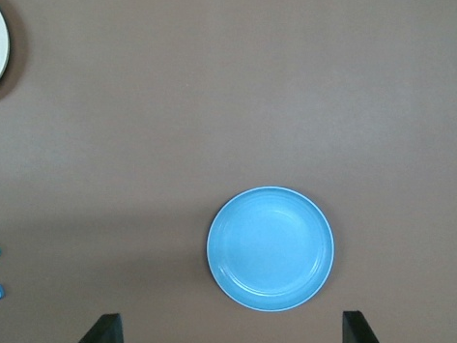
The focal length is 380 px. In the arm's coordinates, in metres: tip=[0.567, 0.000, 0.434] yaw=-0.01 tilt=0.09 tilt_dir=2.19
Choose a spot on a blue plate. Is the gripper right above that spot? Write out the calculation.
Blue plate: pixel (270, 244)
Going straight down, the gripper lands at: (262, 206)
Gap right in the image ≈ 0.011 m
Gap up in the image ≈ -0.062 m
Image right, in the arm's axes = (cos(yaw), sin(yaw)) = (cos(-0.01), sin(-0.01)) = (1.000, -0.010)
Image up, in the arm's axes = (-sin(yaw), cos(yaw)) = (0.010, 1.000)
Move = gap right · image right + gap up · image up = 0.011 · (1.000, -0.010) + (-0.062) · (0.010, 1.000) = (0.010, -0.062) m
New position = tip + move = (0.567, 0.000) + (0.010, -0.062) = (0.577, -0.062) m
Distance to move = √(0.010² + (-0.062)²) = 0.063 m
Lined up (within 0.02 m)? 0.063 ≥ 0.02, so no
